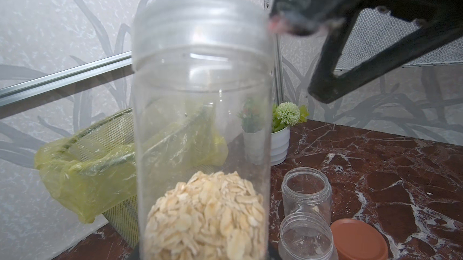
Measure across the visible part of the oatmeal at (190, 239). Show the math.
Physical size ≈ 4.1 cm
Opposite edges: (145, 239), (266, 239)
Apparent size = 266 − 145 = 121 px
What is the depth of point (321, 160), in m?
0.53
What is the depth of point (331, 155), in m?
0.53
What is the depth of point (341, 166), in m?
0.49
